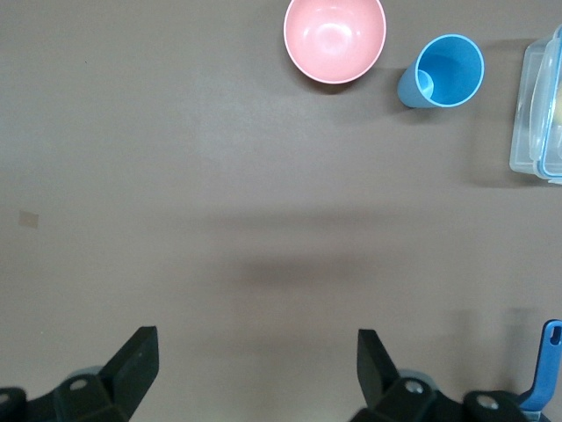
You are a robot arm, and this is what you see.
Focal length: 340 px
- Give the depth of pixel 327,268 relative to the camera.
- Roughly 21.7in
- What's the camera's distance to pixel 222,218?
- Roughly 21.1in
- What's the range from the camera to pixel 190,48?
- Roughly 19.5in
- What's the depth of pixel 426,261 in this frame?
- Roughly 21.7in
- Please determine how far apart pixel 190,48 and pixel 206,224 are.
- Roughly 10.4in
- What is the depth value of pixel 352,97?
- Roughly 20.0in
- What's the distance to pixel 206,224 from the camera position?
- Roughly 21.2in
